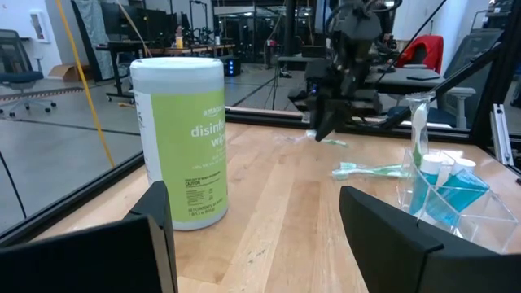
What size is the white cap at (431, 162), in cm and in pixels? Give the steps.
Physical size ≈ 2.6 cm
Endpoints: (428, 174), (433, 155)
Apparent size = √((433 - 428)² + (174 - 155)²) = 20 px
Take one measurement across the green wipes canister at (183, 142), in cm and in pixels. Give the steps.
Physical size ≈ 9.6 cm
Endpoints: (142, 144), (224, 142)
Apparent size = √((224 - 142)² + (144 - 142)²) = 82 px
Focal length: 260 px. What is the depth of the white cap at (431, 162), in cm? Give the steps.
Distance = focal length · physical size / apparent size = 260 · 2.6 / 20 = 33.8 cm
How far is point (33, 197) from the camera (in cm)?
185.2
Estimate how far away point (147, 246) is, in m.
0.05
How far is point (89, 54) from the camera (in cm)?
502.8
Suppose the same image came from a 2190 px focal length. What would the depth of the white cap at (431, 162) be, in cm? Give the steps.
Distance = focal length · physical size / apparent size = 2190 · 2.6 / 20 = 284.7 cm
